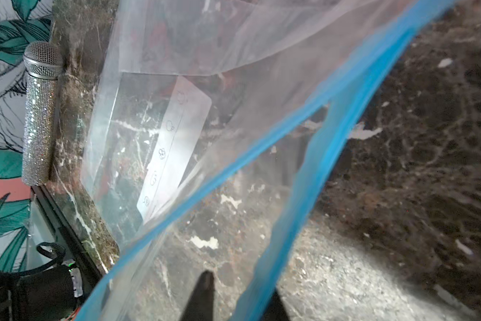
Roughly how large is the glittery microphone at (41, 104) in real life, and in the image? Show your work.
Physical span ≈ 23.3 cm
Edges: (40, 185), (43, 41)
Span in the image = sqrt((43 - 40)^2 + (185 - 41)^2) = 144 px
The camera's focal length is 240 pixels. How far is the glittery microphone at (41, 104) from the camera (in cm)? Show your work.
Depth = focal length * physical span / span in the image = 240 * 23.3 / 144 = 38.8 cm
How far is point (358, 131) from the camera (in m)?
0.123
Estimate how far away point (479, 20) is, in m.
0.095
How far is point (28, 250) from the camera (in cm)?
53.7
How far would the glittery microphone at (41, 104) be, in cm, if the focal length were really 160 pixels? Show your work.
Depth = focal length * physical span / span in the image = 160 * 23.3 / 144 = 25.9 cm
